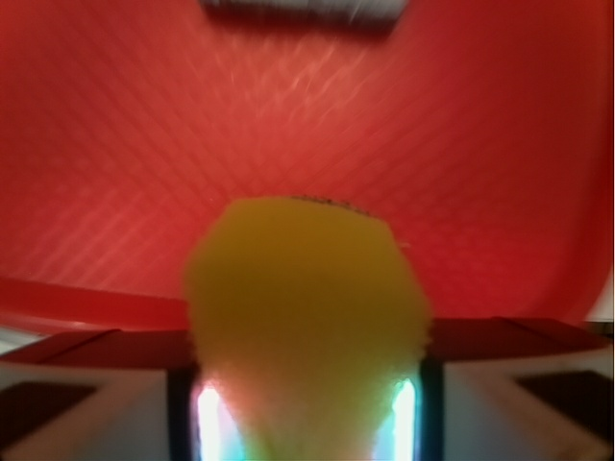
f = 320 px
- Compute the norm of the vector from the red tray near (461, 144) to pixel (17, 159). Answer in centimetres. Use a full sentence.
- The segment joining the red tray near (461, 144) and pixel (17, 159) has a length of 19.2 cm.
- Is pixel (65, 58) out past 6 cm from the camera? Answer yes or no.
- Yes
